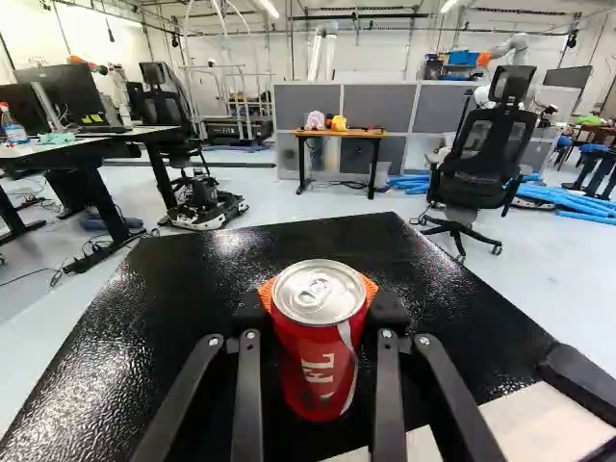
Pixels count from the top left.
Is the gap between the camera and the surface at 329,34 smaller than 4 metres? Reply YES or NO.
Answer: YES
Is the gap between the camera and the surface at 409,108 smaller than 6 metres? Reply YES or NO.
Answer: YES
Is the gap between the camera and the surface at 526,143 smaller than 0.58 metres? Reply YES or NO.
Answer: NO
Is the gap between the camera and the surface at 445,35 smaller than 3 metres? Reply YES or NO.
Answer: NO
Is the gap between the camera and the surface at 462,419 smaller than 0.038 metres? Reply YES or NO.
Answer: NO
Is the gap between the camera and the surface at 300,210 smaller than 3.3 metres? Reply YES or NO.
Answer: YES
